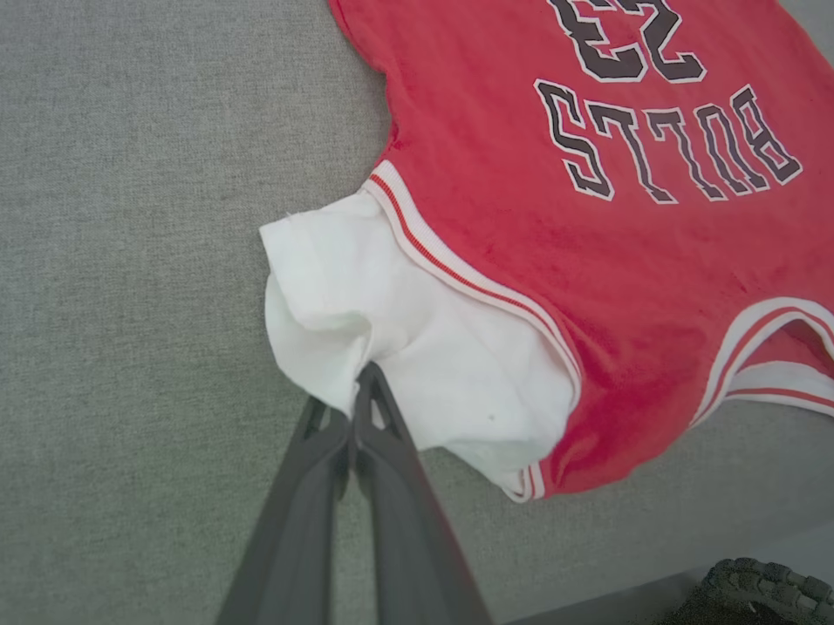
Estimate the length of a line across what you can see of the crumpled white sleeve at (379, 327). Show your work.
True size ~ 12.1 cm
Opposite edges: (260, 230), (540, 458)
Size in the image = sqrt((540 - 260)**2 + (458 - 230)**2) = 361 px
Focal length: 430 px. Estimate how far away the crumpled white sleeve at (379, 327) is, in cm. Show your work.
Depth = focal length * true size / size in the image = 430 * 12.1 / 361 = 14.4 cm
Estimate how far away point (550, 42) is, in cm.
22.4
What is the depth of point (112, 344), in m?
0.16
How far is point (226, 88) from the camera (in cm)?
19.4
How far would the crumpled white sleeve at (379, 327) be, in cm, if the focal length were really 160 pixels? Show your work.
Depth = focal length * true size / size in the image = 160 * 12.1 / 361 = 5.4 cm
